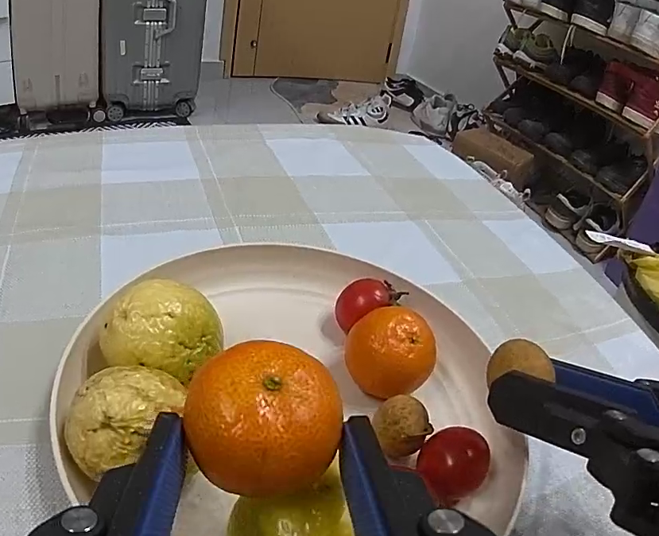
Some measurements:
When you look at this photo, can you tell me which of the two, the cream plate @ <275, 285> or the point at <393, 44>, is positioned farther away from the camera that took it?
the point at <393, 44>
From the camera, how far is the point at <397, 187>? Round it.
51 cm
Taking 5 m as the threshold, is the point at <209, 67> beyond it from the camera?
no
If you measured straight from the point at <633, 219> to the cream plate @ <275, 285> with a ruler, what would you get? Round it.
175 cm
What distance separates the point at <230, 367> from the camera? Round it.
12 cm
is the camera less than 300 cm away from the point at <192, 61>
yes
